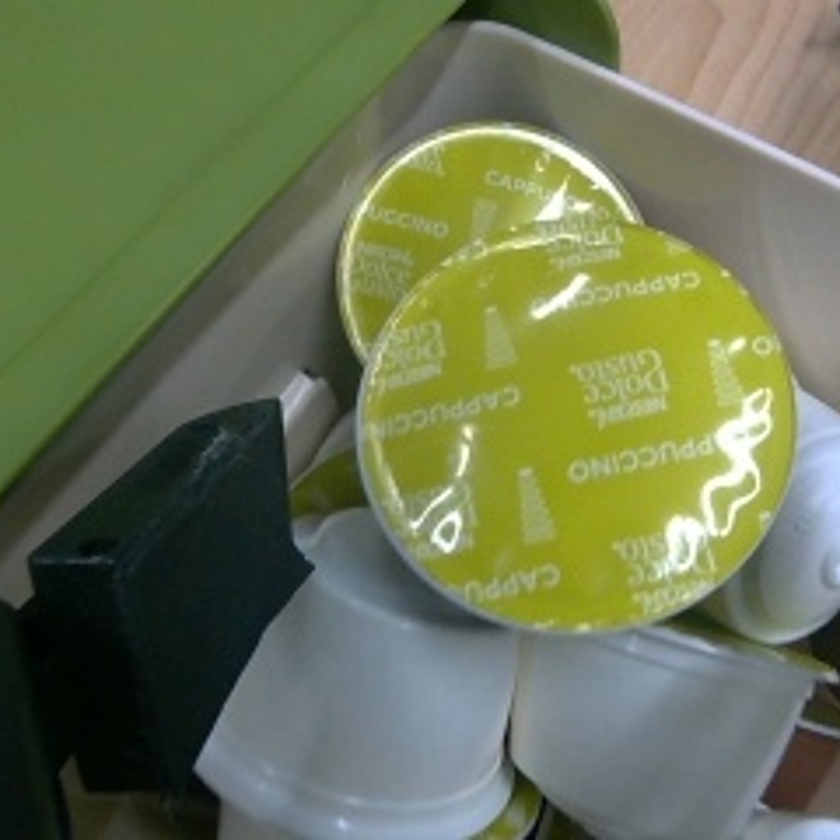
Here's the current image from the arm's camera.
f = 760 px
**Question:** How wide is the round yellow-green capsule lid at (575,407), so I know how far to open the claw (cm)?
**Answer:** 5.3 cm

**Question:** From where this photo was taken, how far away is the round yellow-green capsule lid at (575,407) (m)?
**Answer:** 0.091 m

